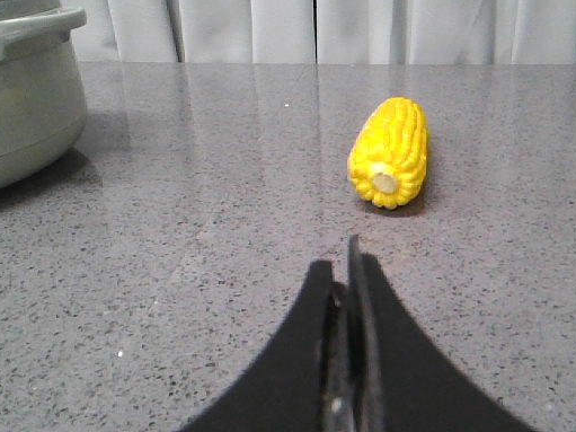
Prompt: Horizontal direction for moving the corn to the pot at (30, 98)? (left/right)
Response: left

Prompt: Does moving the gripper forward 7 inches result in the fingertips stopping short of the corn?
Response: Yes.

